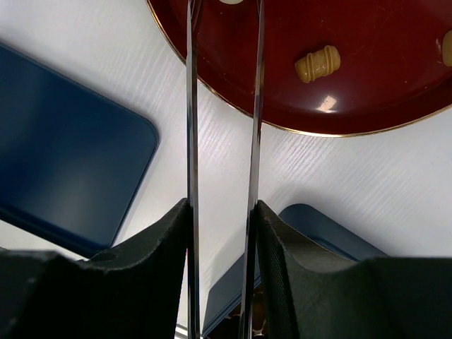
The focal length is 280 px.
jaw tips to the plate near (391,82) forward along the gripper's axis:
11 cm
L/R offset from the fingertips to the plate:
Right by 13 cm
